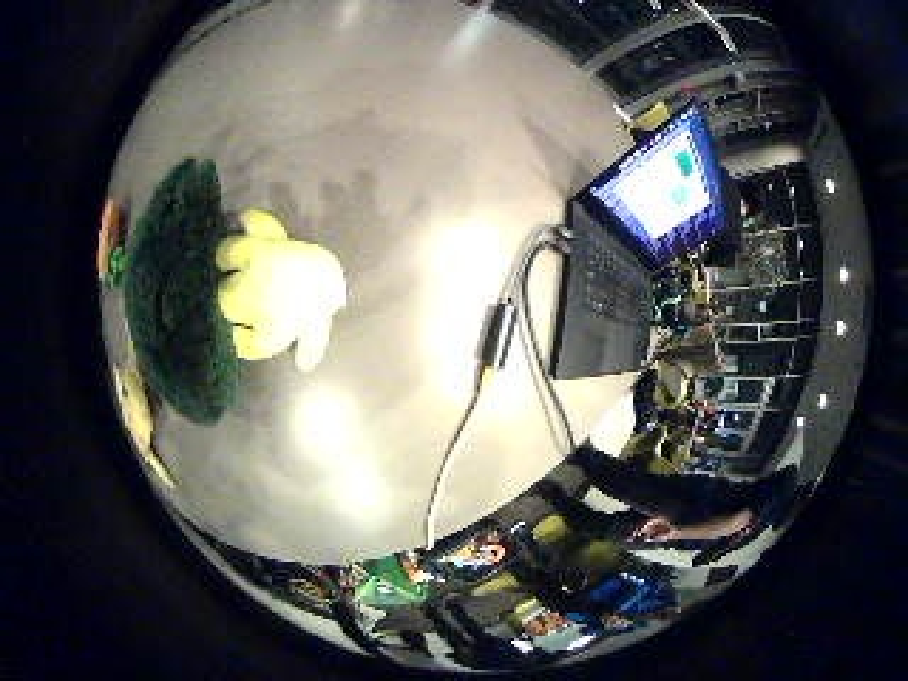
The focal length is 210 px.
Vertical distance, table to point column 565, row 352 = 1.6 centimetres
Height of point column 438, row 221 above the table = 0.0 centimetres
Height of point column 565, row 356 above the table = 1.6 centimetres
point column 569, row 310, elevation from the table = 1.6 centimetres
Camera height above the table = 18.0 centimetres
